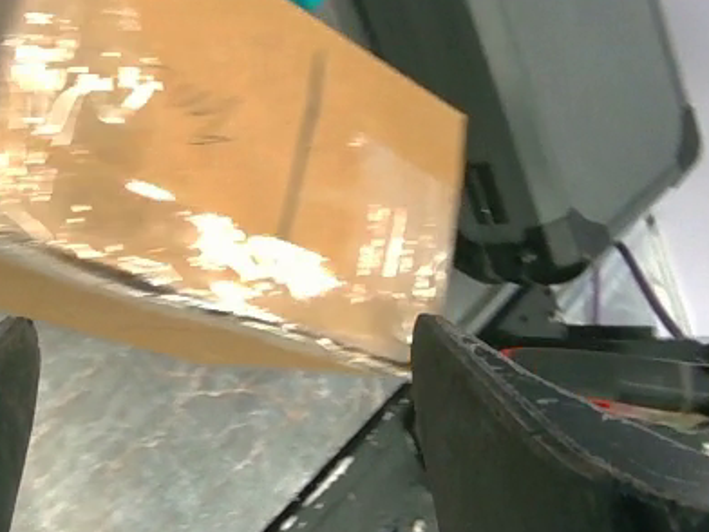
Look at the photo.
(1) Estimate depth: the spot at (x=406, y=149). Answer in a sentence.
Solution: The camera sees the spot at (x=406, y=149) at a depth of 310 millimeters.
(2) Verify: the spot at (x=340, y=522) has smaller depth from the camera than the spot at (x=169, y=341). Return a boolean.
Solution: False
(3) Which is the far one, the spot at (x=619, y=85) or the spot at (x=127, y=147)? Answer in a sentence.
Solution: Of the spot at (x=619, y=85) and the spot at (x=127, y=147), the one farther from the camera is the spot at (x=619, y=85).
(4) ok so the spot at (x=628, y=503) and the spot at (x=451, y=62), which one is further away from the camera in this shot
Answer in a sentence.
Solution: As for the spot at (x=628, y=503) and the spot at (x=451, y=62), the farther away is the spot at (x=451, y=62).
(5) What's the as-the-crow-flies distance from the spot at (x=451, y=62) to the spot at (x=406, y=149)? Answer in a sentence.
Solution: The real-world distance between the spot at (x=451, y=62) and the spot at (x=406, y=149) is approximately 207 millimeters.
